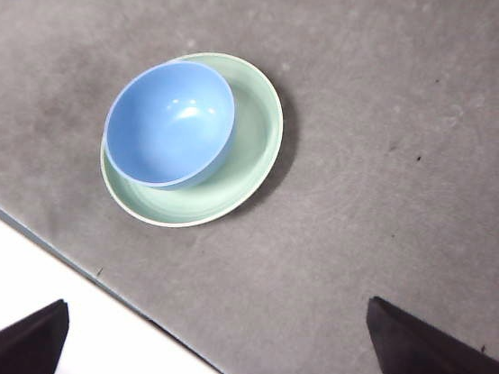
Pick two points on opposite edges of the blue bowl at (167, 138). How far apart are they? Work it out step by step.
Actual size ≈ 12.4 cm
Edge pixels: (107, 117), (230, 131)
Size in the image = √((230 − 107)² + (131 − 117)²) = 124 px
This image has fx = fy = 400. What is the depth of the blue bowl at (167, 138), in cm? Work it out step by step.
Distance = focal length × actual size / size in the image = 400 × 12.4 / 124 = 40.0 cm
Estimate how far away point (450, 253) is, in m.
0.335
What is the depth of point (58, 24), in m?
0.567
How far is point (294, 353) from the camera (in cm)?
34.4
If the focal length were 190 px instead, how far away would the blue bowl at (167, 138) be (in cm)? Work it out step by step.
Distance = focal length × actual size / size in the image = 190 × 12.4 / 124 = 19.0 cm
